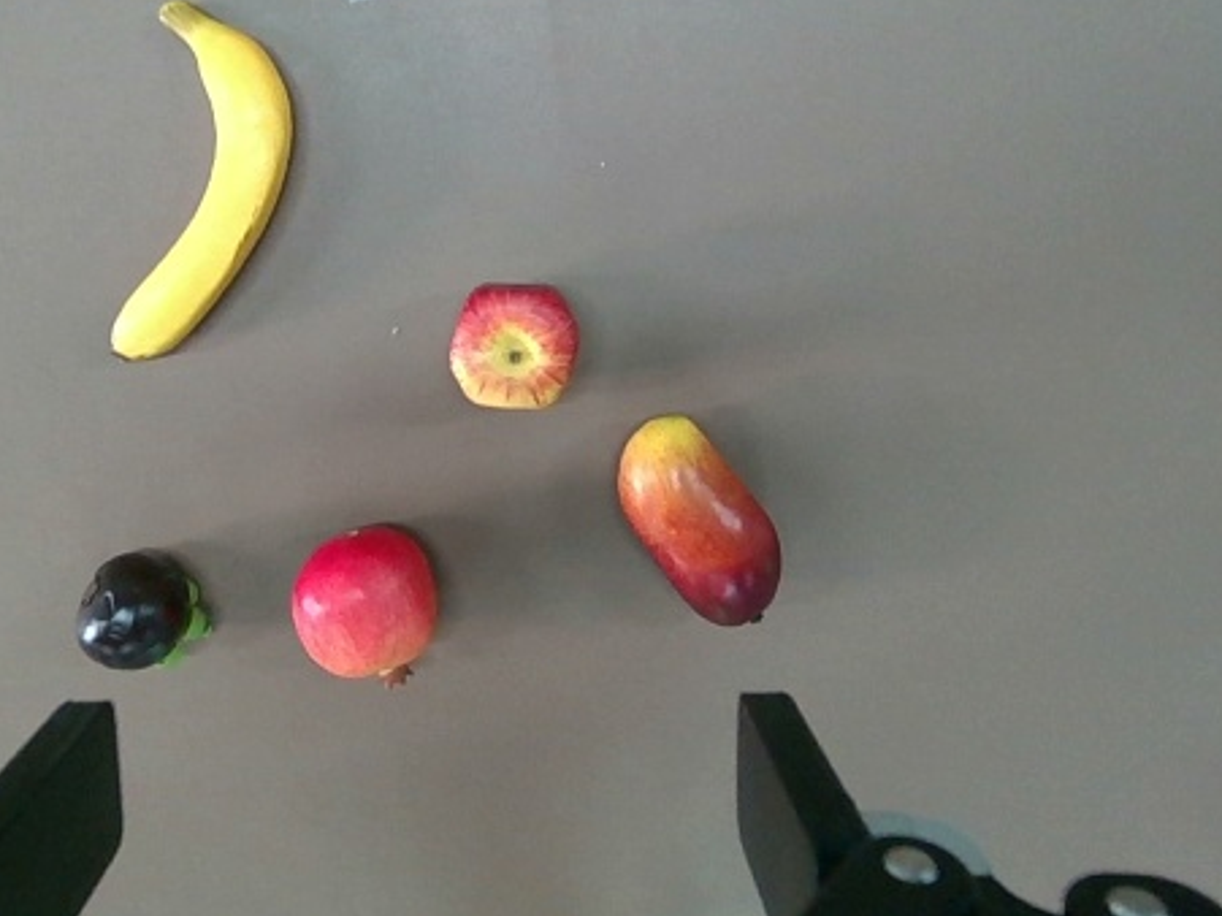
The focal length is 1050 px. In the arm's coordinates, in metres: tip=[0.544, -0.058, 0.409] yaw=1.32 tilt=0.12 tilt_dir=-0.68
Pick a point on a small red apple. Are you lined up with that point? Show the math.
Small red apple: at (516, 345)
Going straight down, the gripper lands at: (516, 308)
Gap right in the picture ≈ -0.001 m
Gap up in the picture ≈ -0.018 m
Picture right, in the arm's axes = (cos(yaw), sin(yaw)) = (cos(1.32), sin(1.32)) = (0.248, 0.969)
Picture up, in the arm's axes = (-sin(yaw), cos(yaw)) = (-0.969, 0.248)
Move = gap right * picture right + gap up * picture up = -0.001 * (0.248, 0.969) + (-0.018) * (-0.969, 0.248) = (0.017, -0.005) m
New position = tip + move = (0.544, -0.058) + (0.017, -0.005) = (0.561, -0.063) m
Distance to move = sqrt(0.017^2 + (-0.005)^2) = 0.018 m
Lined up (within 0.02 m)? 0.018 < 0.02, so yes
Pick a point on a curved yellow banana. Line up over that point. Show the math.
Curved yellow banana: at (212, 188)
Going straight down, the gripper lands at: (516, 308)
Gap right in the picture ≈ -0.156 m
Gap up in the picture ≈ 0.060 m
Picture right, in the arm's axes = (cos(yaw), sin(yaw)) = (cos(1.32), sin(1.32)) = (0.248, 0.969)
Picture up, in the arm's axes = (-sin(yaw), cos(yaw)) = (-0.969, 0.248)
Move = gap right * picture right + gap up * picture up = -0.156 * (0.248, 0.969) + 0.060 * (-0.969, 0.248) = (-0.097, -0.136) m
New position = tip + move = (0.544, -0.058) + (-0.097, -0.136) = (0.447, -0.194) m
Distance to move = sqrt((-0.097)^2 + (-0.136)^2) = 0.167 m
Already lined up (within 0.02 m)? 0.167 >= 0.02, so no
